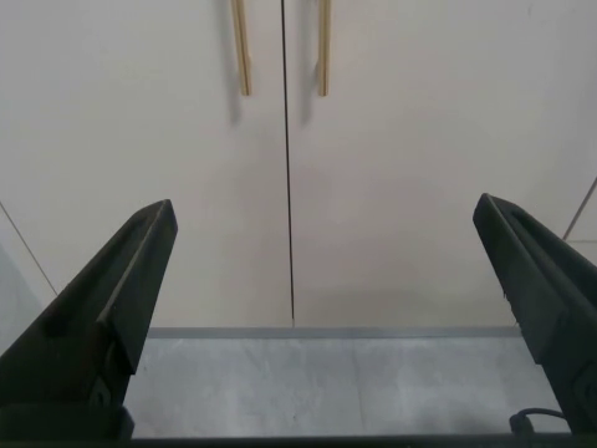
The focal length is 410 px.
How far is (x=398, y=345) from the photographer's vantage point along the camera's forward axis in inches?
32.15

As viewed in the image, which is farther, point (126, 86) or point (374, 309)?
point (374, 309)

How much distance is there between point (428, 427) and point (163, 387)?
0.489 metres

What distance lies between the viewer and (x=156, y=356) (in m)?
0.804

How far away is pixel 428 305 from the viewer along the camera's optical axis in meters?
0.684

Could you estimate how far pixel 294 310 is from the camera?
681mm

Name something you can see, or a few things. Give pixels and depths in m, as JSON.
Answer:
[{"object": "pale cupboard doors", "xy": [423, 187], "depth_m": 0.522}]

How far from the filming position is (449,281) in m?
0.644

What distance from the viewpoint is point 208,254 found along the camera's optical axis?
23.23 inches

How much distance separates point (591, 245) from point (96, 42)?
69.6 centimetres

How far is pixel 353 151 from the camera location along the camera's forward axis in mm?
485

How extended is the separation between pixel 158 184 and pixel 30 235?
0.216 metres

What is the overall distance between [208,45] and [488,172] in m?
0.361

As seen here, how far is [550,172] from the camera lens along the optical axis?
51.2 centimetres

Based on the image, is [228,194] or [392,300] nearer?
[228,194]

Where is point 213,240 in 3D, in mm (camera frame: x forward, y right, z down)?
(574, -120, 24)

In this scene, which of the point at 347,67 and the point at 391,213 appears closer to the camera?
the point at 347,67

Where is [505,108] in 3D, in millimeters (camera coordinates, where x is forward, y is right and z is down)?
(454, 231, -128)
